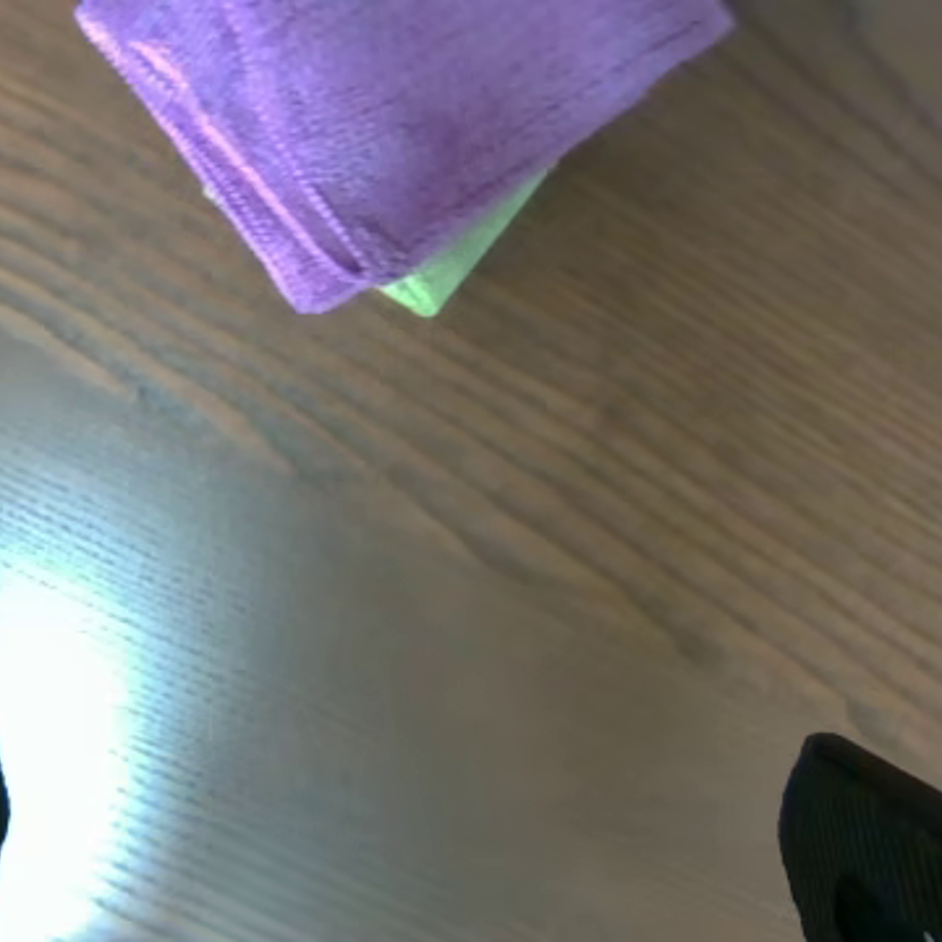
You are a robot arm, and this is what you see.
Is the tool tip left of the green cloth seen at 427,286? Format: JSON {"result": true}
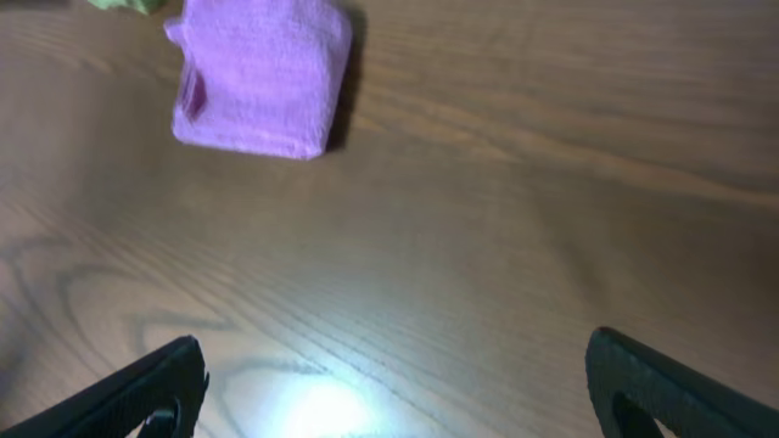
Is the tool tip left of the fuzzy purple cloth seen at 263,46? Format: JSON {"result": false}
